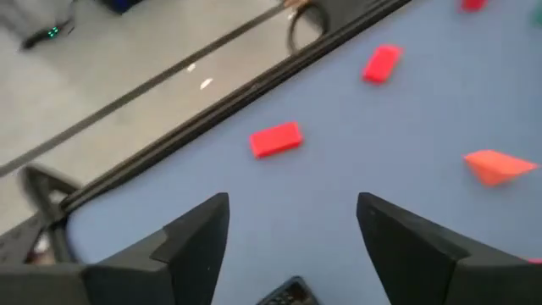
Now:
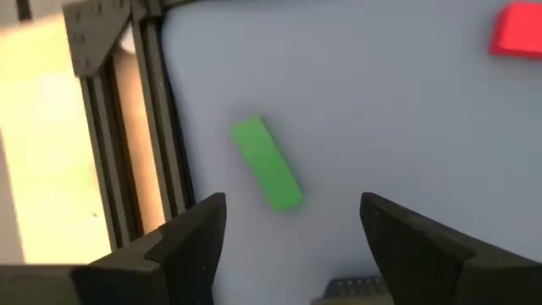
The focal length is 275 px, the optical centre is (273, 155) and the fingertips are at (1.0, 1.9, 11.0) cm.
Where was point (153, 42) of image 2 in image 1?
[60, 237]
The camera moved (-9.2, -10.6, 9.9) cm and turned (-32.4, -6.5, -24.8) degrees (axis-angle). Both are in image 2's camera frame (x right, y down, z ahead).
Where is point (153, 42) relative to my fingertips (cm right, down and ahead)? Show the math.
Match in image 1: (60, 237)
Lens distortion: small
Corrected for the turn = (60, 237) rotated by (32.4, 6.5, 24.8) degrees = (110, -11)
Parallax in y = -11 - 42 = -53 px
Pixels from centre = -11 - 155 = -166 px
Depth = (focal length * move down - pixels from centre * move ahead) / parallax = (275 * (-10.6) - (-166) * 9.9) / (-53) = (-2915 - (-1643.4)) / (-53) = -1271.6 / (-53) = 24.0 cm
Right of the camera = (x - centre x) * depth / focal length = (153 - 273) * 24.0 / 275 = -10.5 cm
Down from the camera = (y - centre y) * depth / focal length = (42 - 155) * 24.0 / 275 = -9.9 cm
From the fingertips = (right, down, depth) - fingertips = (-10.5, -9.9, 24.0) - (1.0, 1.9, 11.0) = (-11.5, -11.8, 13.0) cm
If I closed now, would that point be between the fingertips? no
